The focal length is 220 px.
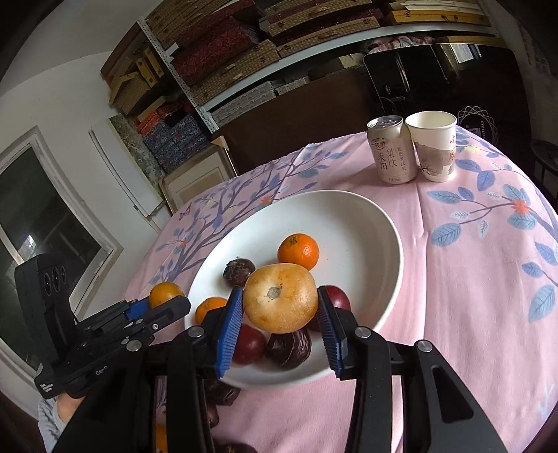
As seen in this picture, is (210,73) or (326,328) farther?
(210,73)

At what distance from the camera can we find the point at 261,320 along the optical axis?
0.349ft

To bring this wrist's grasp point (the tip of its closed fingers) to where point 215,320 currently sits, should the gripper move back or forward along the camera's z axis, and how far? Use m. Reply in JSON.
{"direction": "back", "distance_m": 0.043}

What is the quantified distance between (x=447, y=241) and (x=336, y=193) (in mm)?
152

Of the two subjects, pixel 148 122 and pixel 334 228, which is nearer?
pixel 334 228

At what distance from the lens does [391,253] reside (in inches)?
6.84

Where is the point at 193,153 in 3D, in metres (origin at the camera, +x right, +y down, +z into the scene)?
(-0.606, -0.587, 1.329)

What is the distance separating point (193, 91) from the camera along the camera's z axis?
3.097 ft

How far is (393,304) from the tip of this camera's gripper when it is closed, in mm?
82

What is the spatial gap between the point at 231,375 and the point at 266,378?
0.110ft

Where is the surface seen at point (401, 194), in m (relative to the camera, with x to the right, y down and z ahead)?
(0.164, -0.058, 0.255)

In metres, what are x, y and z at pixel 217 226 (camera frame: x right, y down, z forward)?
(-0.136, -0.024, 0.453)

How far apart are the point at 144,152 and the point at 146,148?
4.2cm

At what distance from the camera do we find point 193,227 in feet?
1.71

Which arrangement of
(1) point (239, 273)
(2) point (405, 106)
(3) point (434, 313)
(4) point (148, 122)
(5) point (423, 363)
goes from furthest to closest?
(4) point (148, 122), (2) point (405, 106), (1) point (239, 273), (3) point (434, 313), (5) point (423, 363)

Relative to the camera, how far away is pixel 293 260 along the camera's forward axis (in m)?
0.22

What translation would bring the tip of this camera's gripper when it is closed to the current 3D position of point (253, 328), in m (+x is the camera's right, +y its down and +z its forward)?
(-0.025, 0.044, 0.048)

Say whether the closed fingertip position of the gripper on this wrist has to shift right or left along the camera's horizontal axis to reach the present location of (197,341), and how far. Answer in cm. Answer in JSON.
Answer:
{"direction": "left", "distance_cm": 3.2}

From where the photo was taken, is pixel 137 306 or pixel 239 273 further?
pixel 239 273

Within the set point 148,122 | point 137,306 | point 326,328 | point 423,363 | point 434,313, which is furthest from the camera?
point 148,122

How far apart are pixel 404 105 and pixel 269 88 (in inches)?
27.11

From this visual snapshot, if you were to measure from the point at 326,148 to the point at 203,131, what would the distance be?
106.0cm

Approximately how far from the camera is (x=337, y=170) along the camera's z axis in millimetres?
375

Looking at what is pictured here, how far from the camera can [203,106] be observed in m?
1.02

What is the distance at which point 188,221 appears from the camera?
572 millimetres

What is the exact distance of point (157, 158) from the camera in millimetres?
1394

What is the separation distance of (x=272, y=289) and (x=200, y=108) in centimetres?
130.2
